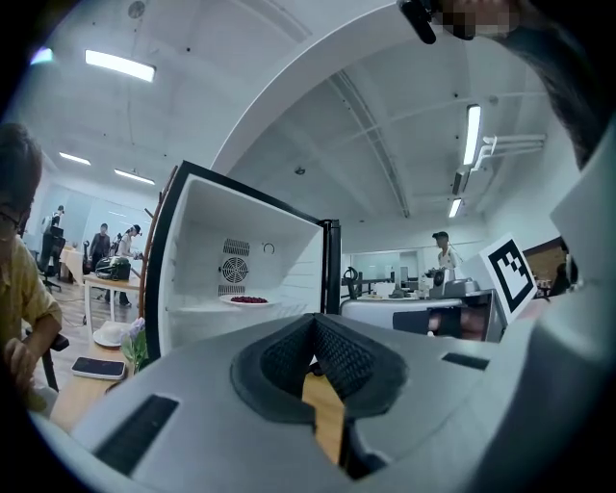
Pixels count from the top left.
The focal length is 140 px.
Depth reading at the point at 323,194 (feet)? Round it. 13 ft.
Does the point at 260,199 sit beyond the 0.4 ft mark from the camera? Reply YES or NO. YES.
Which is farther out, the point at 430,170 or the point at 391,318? The point at 430,170.
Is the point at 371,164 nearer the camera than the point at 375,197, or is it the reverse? The point at 371,164.
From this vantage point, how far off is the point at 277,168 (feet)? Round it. 10 ft.
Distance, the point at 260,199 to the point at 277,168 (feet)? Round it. 11 ft.
